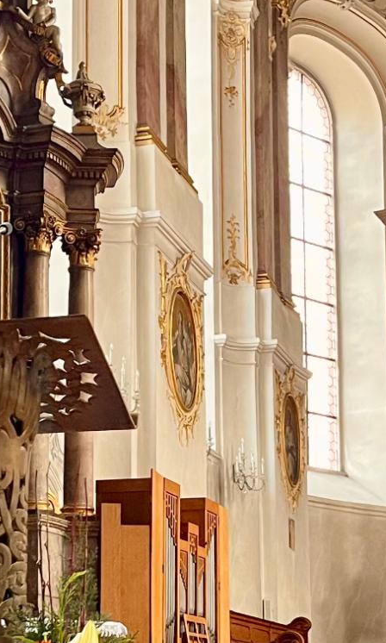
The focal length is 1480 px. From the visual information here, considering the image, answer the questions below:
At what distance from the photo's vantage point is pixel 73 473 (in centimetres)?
1133

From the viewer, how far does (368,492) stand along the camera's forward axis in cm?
2178

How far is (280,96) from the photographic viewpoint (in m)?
20.3

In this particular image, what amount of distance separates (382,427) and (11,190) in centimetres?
1197

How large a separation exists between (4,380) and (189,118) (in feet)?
47.0

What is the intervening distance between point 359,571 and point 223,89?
7.23 metres

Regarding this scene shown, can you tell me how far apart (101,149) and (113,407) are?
23.0ft

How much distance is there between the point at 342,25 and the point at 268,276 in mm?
6171

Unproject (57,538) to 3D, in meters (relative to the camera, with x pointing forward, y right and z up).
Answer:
(10.31, -0.95, -1.52)

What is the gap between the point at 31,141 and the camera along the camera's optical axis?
10886 mm

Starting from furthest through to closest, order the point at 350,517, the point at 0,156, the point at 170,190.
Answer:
the point at 350,517 → the point at 170,190 → the point at 0,156

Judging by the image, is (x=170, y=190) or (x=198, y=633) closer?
(x=198, y=633)

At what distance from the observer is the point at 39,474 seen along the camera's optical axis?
34.4ft

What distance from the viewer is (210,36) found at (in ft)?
59.8

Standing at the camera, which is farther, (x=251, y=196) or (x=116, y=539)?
(x=251, y=196)

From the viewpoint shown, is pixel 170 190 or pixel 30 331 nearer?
pixel 30 331

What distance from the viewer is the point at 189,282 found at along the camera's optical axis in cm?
1508

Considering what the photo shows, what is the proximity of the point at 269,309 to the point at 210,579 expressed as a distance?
615 centimetres

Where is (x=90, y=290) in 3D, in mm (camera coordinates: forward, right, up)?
(11613, -807, 246)

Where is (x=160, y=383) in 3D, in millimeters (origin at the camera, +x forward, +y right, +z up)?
(13853, -303, -578)

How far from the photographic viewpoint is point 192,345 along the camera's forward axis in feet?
49.6

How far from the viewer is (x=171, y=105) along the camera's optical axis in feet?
50.1

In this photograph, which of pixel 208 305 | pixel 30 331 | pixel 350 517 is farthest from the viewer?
pixel 350 517
